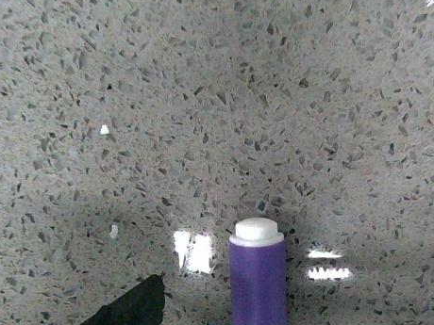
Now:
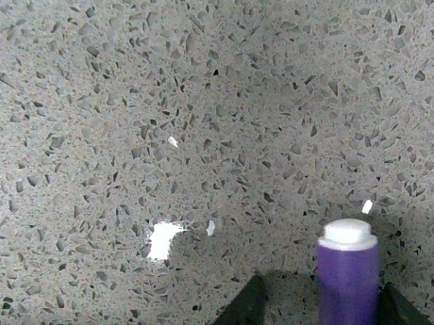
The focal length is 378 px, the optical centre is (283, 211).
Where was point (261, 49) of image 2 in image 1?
[151, 63]
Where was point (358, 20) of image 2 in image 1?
[241, 33]
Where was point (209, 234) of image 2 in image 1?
[113, 237]
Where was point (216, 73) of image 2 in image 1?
[110, 87]
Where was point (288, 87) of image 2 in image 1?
[178, 98]
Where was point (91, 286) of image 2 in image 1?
[2, 292]
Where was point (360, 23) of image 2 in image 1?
[244, 36]
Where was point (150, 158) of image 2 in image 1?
[51, 169]
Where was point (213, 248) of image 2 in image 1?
[117, 251]
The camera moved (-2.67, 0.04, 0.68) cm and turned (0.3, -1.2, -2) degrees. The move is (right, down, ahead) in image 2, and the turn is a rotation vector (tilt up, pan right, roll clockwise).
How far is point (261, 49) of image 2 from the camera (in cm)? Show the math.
In image 1: (151, 63)
Lens distortion: small
With the camera's turn undone = (151, 63) rotated by (-0.3, 1.2, 2) degrees = (165, 62)
Parallax in x = 165 - 261 = -96 px
Pixels from centre = 165 - 283 = -118 px
Depth = (focal length · move right - pixels from centre · move ahead) / parallax = (378 · (-2.67) - (-118) · 0.68) / (-96) = (-1009.26 - (-80.24)) / (-96) = -929.02 / (-96) = 9.7 cm
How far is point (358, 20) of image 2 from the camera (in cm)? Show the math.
In image 1: (241, 33)
Lens distortion: small
With the camera's turn undone = (241, 33) rotated by (-0.3, 1.2, 2) degrees = (255, 35)
Parallax in x = 255 - 358 = -103 px
Pixels from centre = 255 - 283 = -28 px
Depth = (focal length · move right - pixels from centre · move ahead) / parallax = (378 · (-2.67) - (-28) · 0.68) / (-103) = (-1009.26 - (-19.04)) / (-103) = -990.22 / (-103) = 9.6 cm
